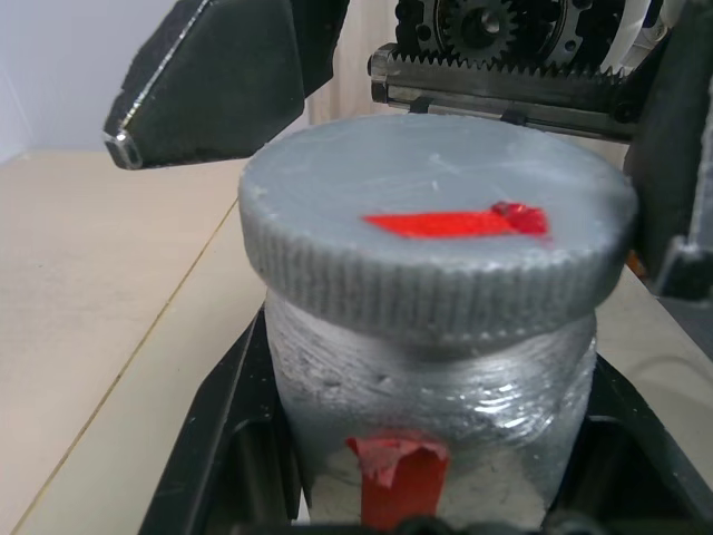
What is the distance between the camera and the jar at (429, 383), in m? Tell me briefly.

The jar at (429, 383) has a depth from the camera of 0.052 meters.

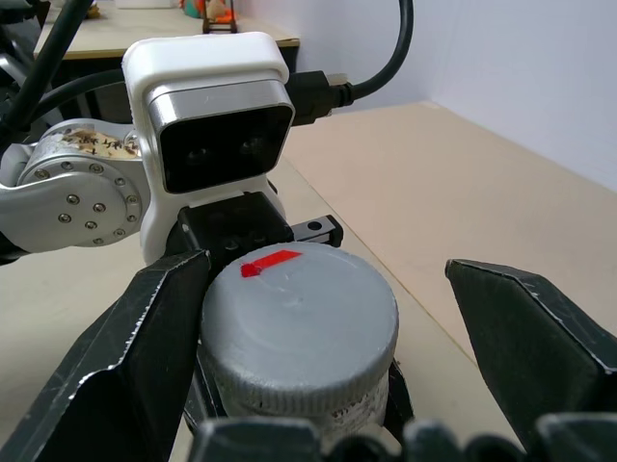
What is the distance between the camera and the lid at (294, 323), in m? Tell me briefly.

The lid at (294, 323) has a depth from the camera of 0.083 meters.

